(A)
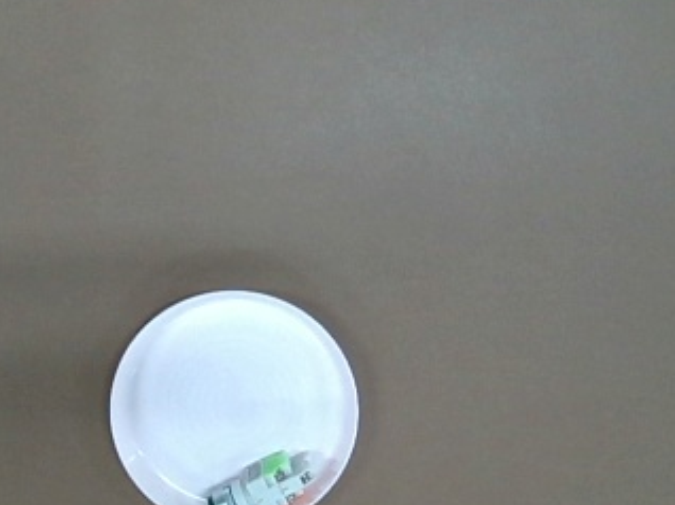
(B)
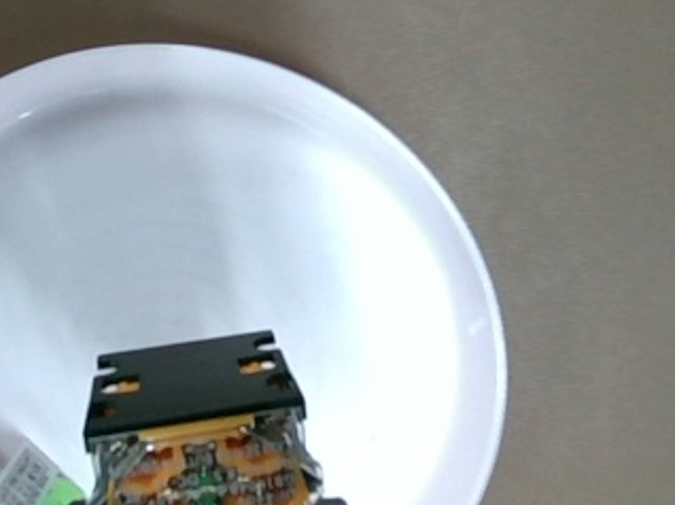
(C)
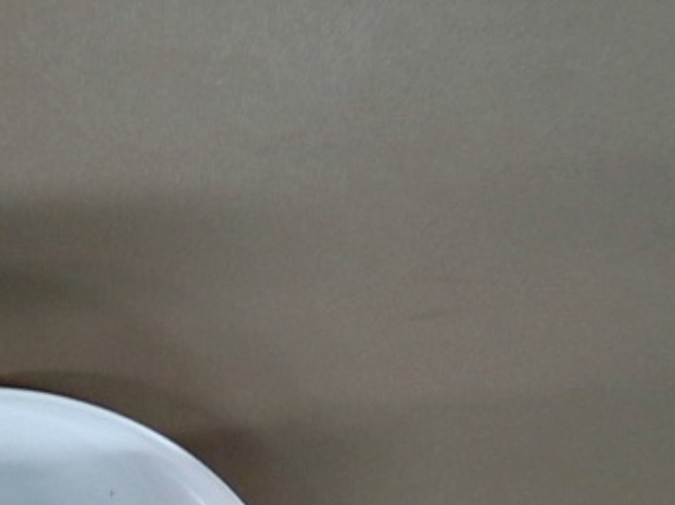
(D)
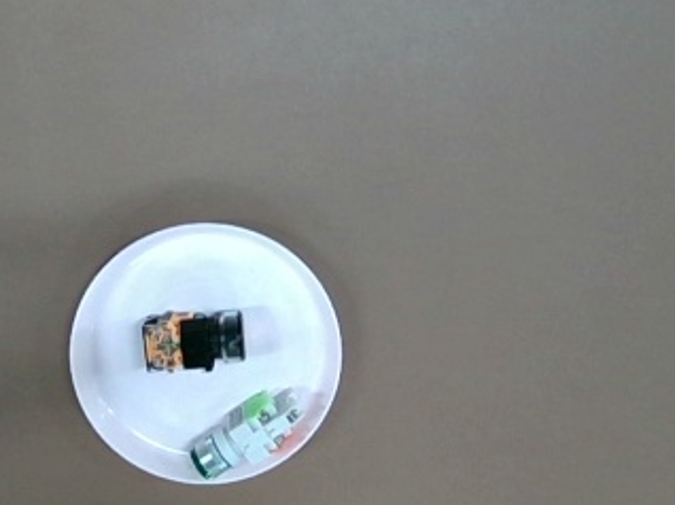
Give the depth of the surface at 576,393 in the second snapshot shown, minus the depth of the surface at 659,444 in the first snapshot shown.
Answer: -40.3 cm
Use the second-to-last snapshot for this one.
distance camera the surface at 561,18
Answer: approximately 24.8 cm
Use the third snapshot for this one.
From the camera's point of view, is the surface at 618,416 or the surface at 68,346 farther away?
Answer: the surface at 618,416
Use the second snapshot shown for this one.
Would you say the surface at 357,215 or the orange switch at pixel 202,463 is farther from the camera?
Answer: the surface at 357,215
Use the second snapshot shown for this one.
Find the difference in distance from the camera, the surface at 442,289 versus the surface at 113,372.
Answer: approximately 7.6 cm
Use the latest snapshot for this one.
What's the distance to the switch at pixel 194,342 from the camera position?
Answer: approximately 53.3 cm
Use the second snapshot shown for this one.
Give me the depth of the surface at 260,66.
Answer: approximately 20.3 cm
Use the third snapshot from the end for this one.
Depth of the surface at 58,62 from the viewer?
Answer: approximately 20.1 cm
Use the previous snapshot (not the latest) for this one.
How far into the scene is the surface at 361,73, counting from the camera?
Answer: approximately 23.7 cm
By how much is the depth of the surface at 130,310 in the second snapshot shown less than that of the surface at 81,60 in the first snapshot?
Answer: 35.2 cm
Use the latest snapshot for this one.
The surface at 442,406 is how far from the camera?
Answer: approximately 59.7 cm
